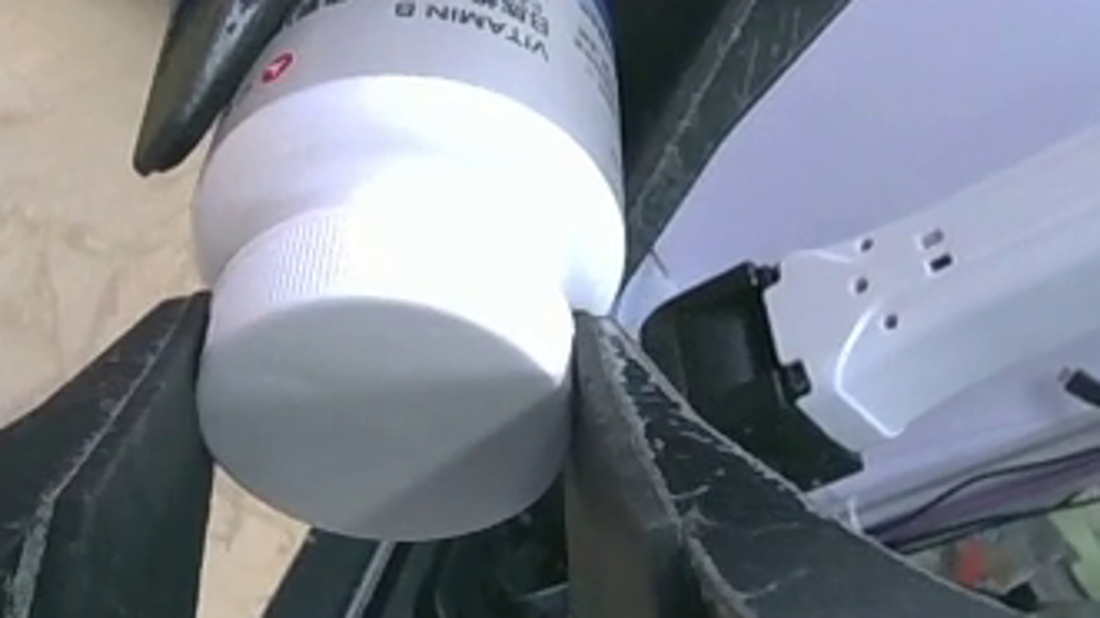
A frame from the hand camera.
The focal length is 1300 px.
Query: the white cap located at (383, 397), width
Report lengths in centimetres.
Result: It measures about 3.5 centimetres.
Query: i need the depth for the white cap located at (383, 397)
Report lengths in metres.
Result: 0.126 metres from the camera.
